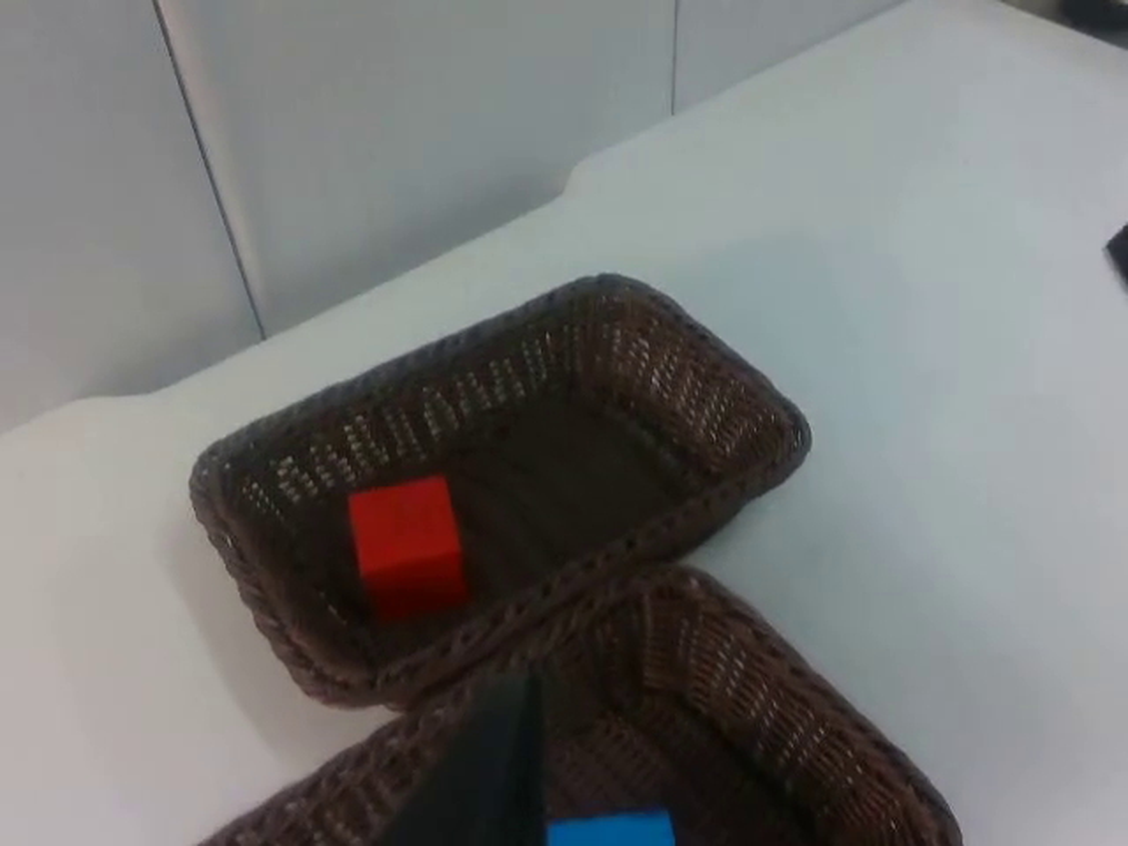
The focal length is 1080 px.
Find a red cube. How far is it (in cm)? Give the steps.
Position in the image: (406, 529)
Edge pixels: (395, 486), (421, 614)
Apparent span = √((421 − 395)² + (614 − 486)²) = 131 px
True span ≈ 6.6 cm
Depth = focal length × true span / apparent span = 1080 × 6.6 / 131 = 54.4 cm
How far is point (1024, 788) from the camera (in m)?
0.50
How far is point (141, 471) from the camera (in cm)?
65.3
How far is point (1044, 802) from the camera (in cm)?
49.4
